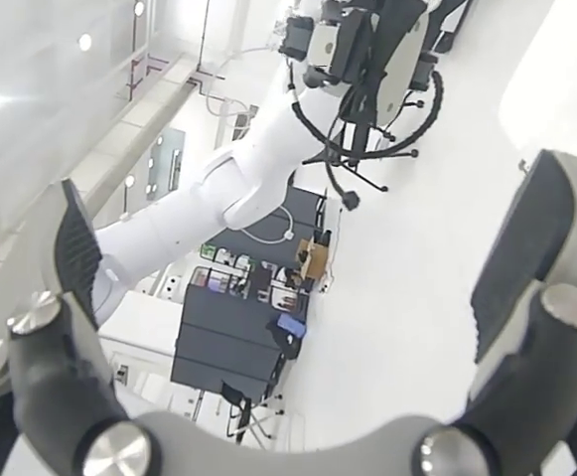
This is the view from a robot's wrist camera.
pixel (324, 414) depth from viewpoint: 3.85 m
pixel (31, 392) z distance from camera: 0.08 m
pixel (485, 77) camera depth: 2.23 m
